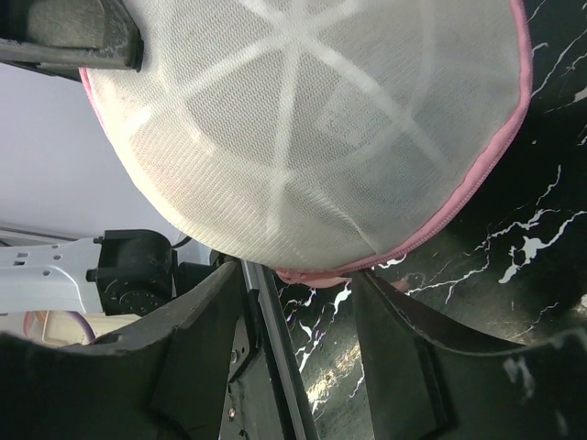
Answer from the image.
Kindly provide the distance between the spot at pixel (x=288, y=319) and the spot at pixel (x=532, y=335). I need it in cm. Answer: Just about 20.8 centimetres.
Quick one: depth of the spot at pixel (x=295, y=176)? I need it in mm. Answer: Estimated at 116 millimetres.
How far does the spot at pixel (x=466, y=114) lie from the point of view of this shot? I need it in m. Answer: Depth: 0.123 metres.
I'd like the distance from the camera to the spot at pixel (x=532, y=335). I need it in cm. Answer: Its depth is about 15.4 centimetres.
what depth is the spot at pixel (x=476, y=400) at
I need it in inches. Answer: It's 2.1 inches away.
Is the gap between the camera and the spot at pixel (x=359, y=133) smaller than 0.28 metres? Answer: Yes
